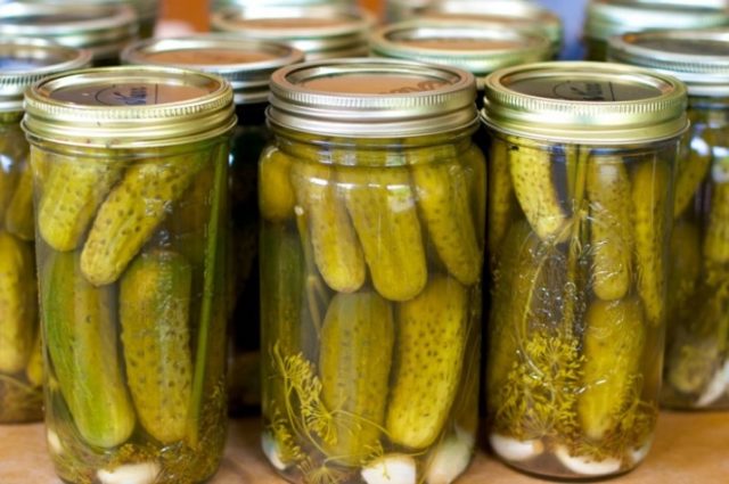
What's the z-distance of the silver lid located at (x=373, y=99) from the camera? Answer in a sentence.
The silver lid located at (x=373, y=99) lies at roughly 762 mm from the camera.
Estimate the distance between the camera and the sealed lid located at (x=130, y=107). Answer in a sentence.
In this image, the depth of the sealed lid located at (x=130, y=107) is roughly 758 mm.
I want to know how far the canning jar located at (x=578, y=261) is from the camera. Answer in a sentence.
In camera coordinates, the canning jar located at (x=578, y=261) has a depth of 802 mm.
